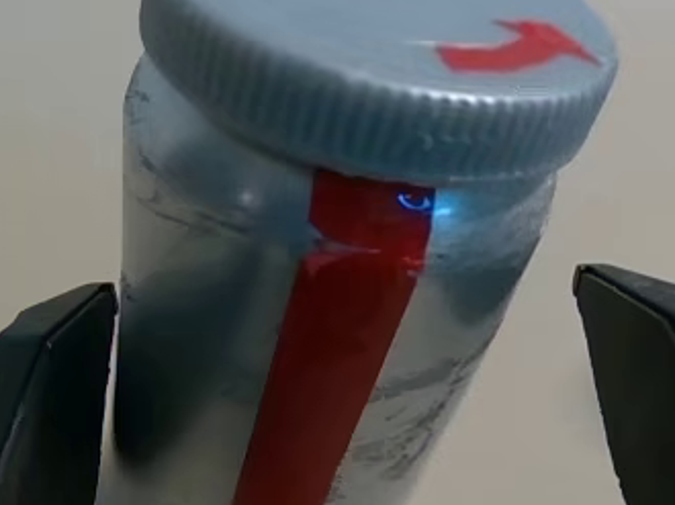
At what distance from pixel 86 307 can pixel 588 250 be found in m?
0.171

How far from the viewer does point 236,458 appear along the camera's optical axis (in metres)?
0.096

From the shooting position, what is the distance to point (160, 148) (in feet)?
0.257

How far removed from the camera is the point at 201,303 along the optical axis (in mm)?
84

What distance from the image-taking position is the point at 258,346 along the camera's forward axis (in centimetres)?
8.3

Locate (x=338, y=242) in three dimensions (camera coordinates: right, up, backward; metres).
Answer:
(0.000, 0.001, -0.074)

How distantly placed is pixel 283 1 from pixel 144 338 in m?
0.044

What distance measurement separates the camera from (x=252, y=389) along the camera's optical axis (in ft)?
0.287

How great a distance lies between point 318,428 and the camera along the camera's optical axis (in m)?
0.089

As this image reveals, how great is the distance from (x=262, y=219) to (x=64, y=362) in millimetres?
38

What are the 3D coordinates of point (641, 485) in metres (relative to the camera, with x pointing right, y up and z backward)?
(0.038, -0.029, -0.102)

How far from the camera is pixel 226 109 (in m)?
0.071

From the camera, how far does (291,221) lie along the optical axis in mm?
74

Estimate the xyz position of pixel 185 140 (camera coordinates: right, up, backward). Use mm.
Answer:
(-15, 11, -76)

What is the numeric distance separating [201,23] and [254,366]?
0.036m

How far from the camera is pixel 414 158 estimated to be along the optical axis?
6.9 centimetres

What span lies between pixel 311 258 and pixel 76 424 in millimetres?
44
